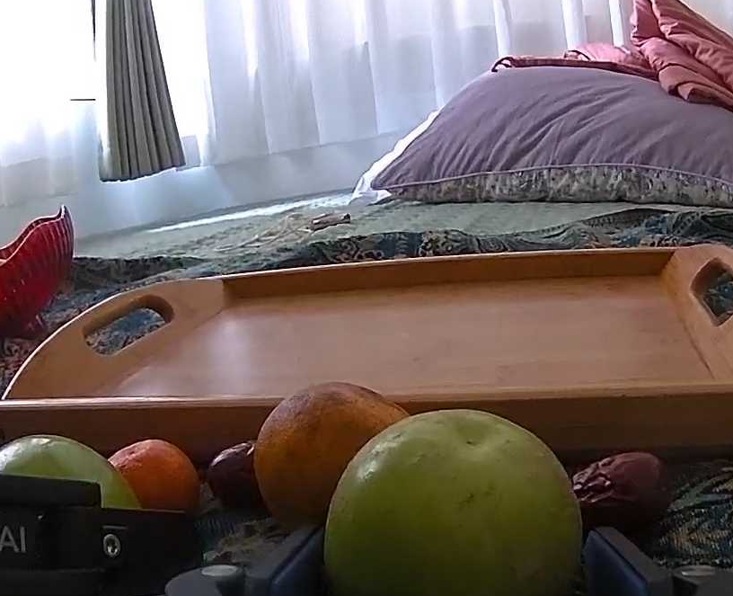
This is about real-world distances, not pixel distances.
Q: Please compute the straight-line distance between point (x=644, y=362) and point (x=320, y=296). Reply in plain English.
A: The distance from point (x=644, y=362) to point (x=320, y=296) is 9.8 inches.
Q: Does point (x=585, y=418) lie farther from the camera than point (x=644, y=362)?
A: nope
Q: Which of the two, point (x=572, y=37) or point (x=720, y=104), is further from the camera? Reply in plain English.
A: Between point (x=720, y=104) and point (x=572, y=37), the one that lies farther from the camera is point (x=572, y=37).
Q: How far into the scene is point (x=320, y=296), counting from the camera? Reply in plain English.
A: Point (x=320, y=296) lies at roughly 18.1 inches from the camera.
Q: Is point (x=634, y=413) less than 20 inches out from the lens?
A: yep
